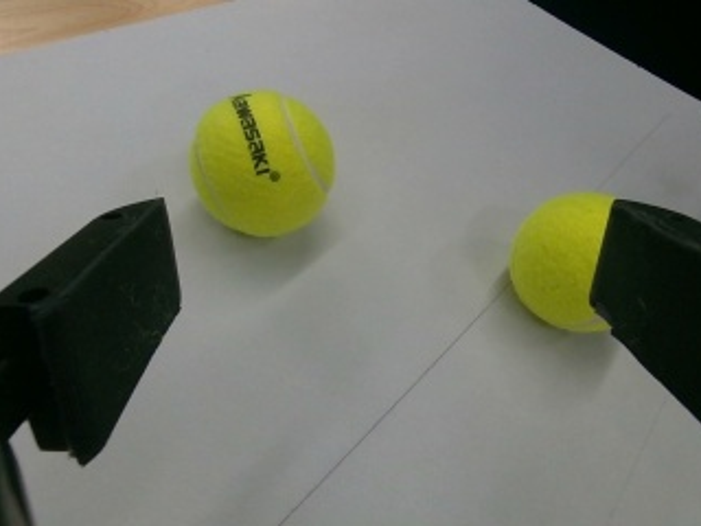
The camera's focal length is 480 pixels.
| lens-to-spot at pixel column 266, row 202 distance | 0.198 metres |
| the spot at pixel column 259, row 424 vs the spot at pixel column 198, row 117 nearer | The spot at pixel column 259, row 424 |
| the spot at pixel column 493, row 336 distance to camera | 0.232 metres |
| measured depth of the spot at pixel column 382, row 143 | 0.303 metres |
